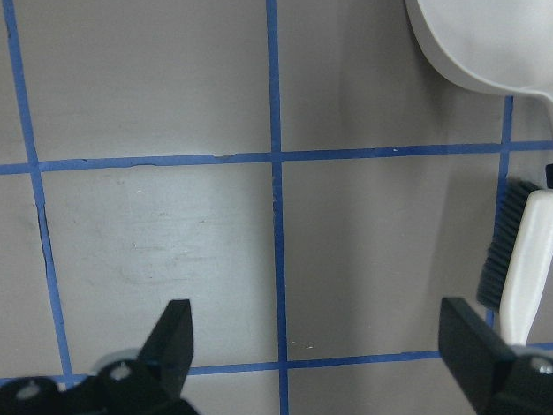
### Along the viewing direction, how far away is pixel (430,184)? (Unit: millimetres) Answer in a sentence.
The z-distance from the camera to pixel (430,184) is 431 mm.

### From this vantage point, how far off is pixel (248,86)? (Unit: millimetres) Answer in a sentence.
The distance between the lens and pixel (248,86) is 403 mm.

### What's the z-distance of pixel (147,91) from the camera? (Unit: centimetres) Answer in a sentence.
The z-distance from the camera to pixel (147,91) is 40.1 cm.

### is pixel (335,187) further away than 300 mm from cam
Yes

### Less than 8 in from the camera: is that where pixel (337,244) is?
No

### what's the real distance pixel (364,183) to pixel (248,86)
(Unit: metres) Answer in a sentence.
A string stretched from pixel (364,183) to pixel (248,86) would measure 0.152 m.

